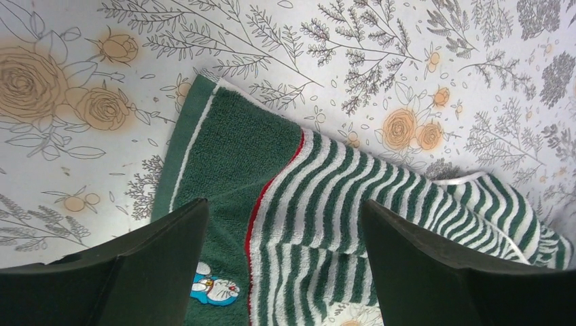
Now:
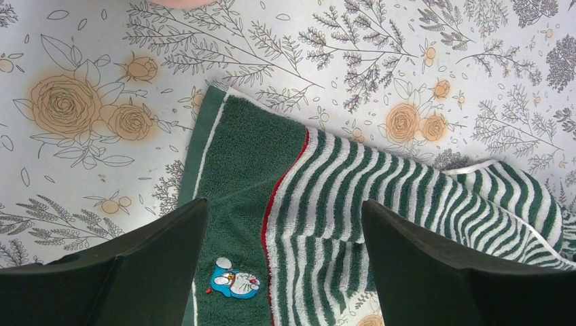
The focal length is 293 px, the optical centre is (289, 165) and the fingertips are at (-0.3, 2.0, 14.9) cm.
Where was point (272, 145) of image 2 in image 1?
[264, 146]
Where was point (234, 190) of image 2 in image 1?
[218, 192]
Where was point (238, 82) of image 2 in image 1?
[230, 73]
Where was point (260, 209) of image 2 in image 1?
[245, 213]
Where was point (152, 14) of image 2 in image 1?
out of view
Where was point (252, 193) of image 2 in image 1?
[237, 195]
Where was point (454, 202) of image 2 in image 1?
[442, 213]
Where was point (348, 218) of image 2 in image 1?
[337, 226]
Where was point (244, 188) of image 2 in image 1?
[230, 191]
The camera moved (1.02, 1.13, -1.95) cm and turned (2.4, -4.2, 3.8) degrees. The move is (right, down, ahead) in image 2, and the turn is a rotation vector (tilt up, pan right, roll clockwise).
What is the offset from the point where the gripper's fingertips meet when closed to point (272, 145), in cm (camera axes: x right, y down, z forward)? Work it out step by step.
Match in image 1: (264, 146)
Lens distortion: small
With the camera's turn undone = (264, 146) rotated by (-2.4, 4.2, -3.8) degrees = (285, 159)
Shift in y = 159 - 145 = 14 px
Pixels from centre = 159 - 165 = -6 px
Depth = (focal length * move down - pixels from centre * move ahead) / shift = (293 * 1.13 - (-6) * (-1.95)) / 14 = (331.09 - 11.7) / 14 = 319.39 / 14 = 22.8 cm
Right of the camera = (x - centre x) * depth / focal length = (272 - 289) * 22.8 / 293 = -1.3 cm
Down from the camera = (y - centre y) * depth / focal length = (145 - 165) * 22.8 / 293 = -1.6 cm
Offset = (right, down, depth) - fingertips = (-1.3, -1.6, 22.8) - (-0.3, 2.0, 14.9) = (-1.0, -3.6, 7.9) cm
Is that point where the fingertips would close? no
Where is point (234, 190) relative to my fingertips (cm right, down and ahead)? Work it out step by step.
Match in image 1: (218, 192)
Lens distortion: small
With the camera's turn undone = (218, 192) rotated by (-2.4, 4.2, -3.8) degrees = (242, 208)
Shift in y = 208 - 190 = 18 px
Pixels from centre = 208 - 165 = 43 px
Depth = (focal length * move down - pixels from centre * move ahead) / shift = (293 * 1.13 - 43 * (-1.95)) / 18 = (331.09 - (-83.85)) / 18 = 414.94 / 18 = 23.1 cm
Right of the camera = (x - centre x) * depth / focal length = (234 - 289) * 23.1 / 293 = -4.3 cm
Down from the camera = (y - centre y) * depth / focal length = (190 - 165) * 23.1 / 293 = 2.0 cm
Offset = (right, down, depth) - fingertips = (-4.3, 2.0, 23.1) - (-0.3, 2.0, 14.9) = (-4.0, 0.0, 8.2) cm
Is that point where the fingertips would close? no
